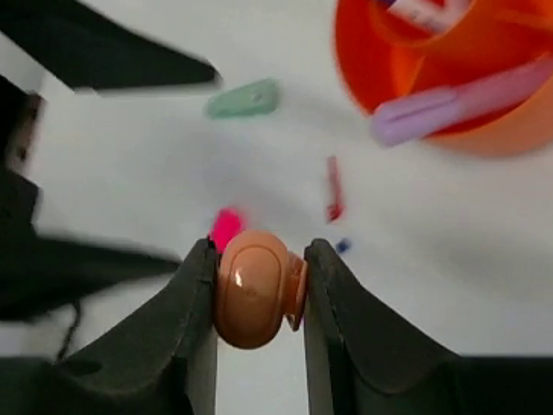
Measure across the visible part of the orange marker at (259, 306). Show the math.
True size ≈ 2.4 cm
Edge pixels: (257, 348), (264, 231)
Apparent size = sqrt((264 - 257)^2 + (348 - 231)^2) = 117 px
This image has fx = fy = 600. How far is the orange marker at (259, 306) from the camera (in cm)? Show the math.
Depth = focal length * true size / apparent size = 600 * 2.4 / 117 = 12.3 cm
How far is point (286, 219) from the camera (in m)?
0.493
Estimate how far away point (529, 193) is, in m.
0.367
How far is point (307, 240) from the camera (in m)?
0.475
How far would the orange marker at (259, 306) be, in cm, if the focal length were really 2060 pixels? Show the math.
Depth = focal length * true size / apparent size = 2060 * 2.4 / 117 = 42.3 cm
